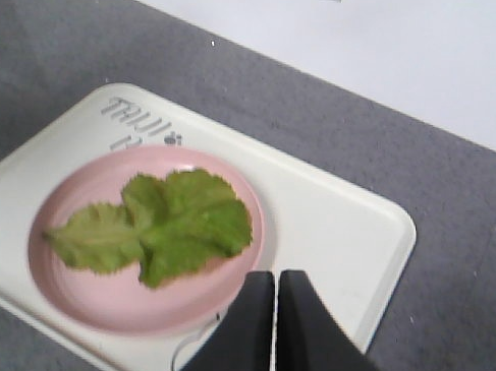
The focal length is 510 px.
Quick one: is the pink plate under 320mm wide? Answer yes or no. yes
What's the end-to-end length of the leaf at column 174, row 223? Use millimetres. 156mm
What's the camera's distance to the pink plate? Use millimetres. 413mm
